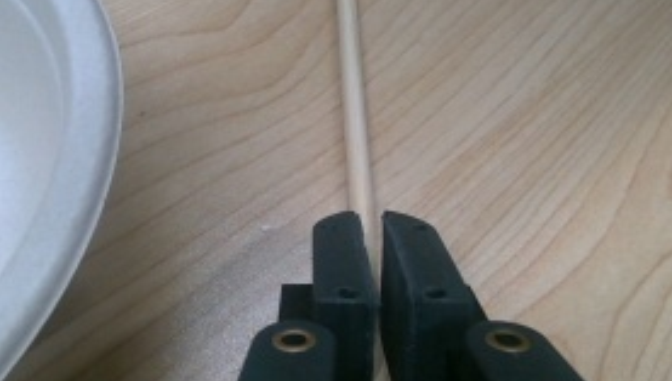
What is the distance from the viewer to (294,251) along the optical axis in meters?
0.119

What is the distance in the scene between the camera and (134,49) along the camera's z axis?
144mm

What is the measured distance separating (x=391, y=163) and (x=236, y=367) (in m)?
0.061

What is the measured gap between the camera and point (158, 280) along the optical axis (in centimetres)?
11.3

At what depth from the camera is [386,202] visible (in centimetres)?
12.7

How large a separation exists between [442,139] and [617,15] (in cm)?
7.9

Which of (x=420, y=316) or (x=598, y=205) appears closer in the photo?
(x=420, y=316)

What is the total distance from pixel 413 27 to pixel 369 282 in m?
0.100

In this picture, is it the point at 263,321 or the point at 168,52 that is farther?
the point at 168,52

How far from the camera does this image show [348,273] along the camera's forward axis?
8.3 cm

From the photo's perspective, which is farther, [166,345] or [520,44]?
[520,44]

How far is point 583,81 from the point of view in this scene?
0.154 metres

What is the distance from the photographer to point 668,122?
0.488ft

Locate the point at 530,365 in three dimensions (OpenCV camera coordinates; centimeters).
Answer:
(2.4, 2.2, 6.4)

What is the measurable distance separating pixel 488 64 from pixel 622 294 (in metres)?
0.071

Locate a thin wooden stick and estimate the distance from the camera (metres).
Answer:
(352, 120), 0.136 metres

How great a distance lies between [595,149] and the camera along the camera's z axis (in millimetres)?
142

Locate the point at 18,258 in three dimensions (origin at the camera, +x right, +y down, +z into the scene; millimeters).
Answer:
(-41, 9, 65)
